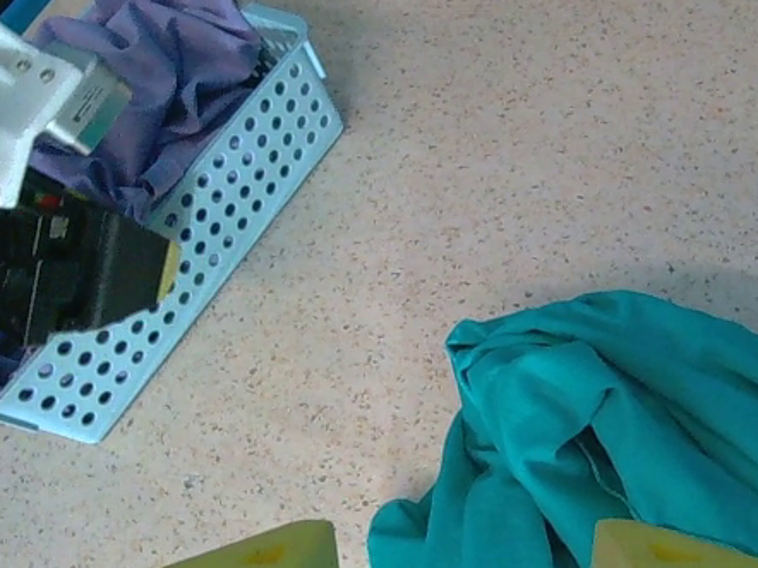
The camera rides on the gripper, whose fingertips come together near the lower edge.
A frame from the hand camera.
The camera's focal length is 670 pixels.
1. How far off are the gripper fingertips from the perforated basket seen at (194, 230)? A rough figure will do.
approx. 14 inches
